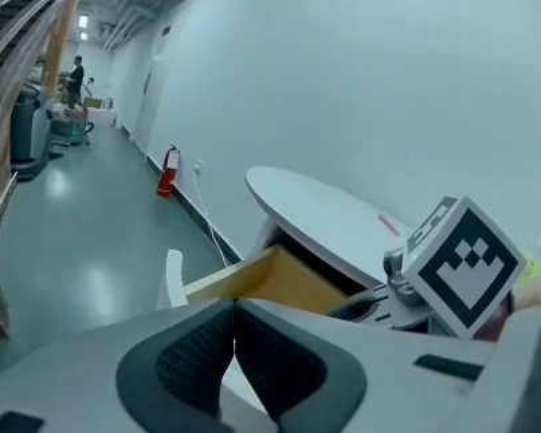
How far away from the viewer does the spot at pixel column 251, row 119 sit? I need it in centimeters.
I'd say 116.8 cm.
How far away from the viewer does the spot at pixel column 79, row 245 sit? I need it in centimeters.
I'd say 84.7 cm.
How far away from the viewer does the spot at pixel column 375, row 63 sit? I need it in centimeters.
I'd say 71.8 cm.
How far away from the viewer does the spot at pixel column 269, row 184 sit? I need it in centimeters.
I'd say 41.7 cm.
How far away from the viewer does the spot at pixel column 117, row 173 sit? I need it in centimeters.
I'd say 172.2 cm.
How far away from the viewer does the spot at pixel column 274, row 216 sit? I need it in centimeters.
I'd say 30.6 cm.
